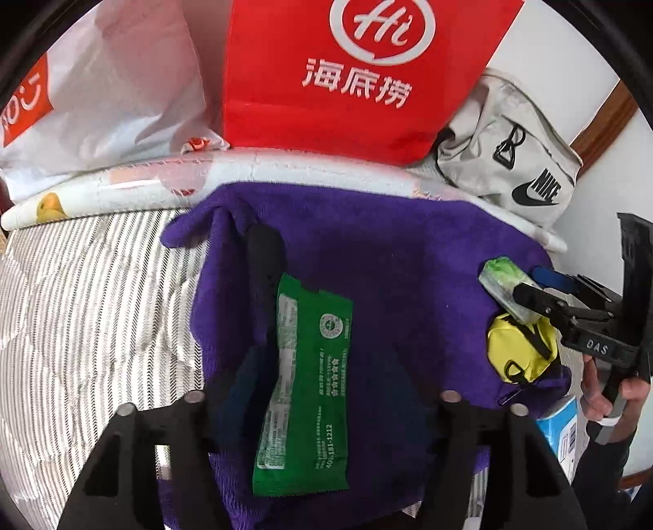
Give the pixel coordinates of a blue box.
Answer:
[563,428]

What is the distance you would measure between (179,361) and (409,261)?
0.614 ft

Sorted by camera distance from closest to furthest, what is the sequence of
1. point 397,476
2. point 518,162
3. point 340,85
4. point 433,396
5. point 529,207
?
point 433,396 < point 397,476 < point 340,85 < point 518,162 < point 529,207

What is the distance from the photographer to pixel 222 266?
0.126m

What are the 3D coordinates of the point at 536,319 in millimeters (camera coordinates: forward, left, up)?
(171, -202, -34)

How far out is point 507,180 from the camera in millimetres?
237

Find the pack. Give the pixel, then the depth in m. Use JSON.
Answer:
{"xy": [506, 285], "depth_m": 0.191}

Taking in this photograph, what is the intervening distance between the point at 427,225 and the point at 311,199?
103 mm

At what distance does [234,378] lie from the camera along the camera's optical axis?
0.085 meters

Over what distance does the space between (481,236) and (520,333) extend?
0.342 feet

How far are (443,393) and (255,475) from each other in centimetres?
9.3

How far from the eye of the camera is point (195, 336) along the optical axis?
0.111m

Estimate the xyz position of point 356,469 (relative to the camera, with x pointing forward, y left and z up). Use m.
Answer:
(0.118, -0.020, -0.110)

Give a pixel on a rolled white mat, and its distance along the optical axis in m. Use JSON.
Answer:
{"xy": [163, 188], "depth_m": 0.141}

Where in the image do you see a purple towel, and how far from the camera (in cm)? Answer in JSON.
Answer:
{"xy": [408, 253], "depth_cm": 20.2}

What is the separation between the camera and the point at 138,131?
122 mm

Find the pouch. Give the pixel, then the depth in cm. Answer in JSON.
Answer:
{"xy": [518, 351], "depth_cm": 16.0}

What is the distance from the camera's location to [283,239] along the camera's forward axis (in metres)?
0.171

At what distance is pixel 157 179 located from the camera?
138 mm

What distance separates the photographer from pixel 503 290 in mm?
192

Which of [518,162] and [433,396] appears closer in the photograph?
[433,396]

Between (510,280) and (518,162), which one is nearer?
(510,280)

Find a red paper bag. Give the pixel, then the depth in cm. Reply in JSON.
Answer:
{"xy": [359, 73], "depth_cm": 15.3}
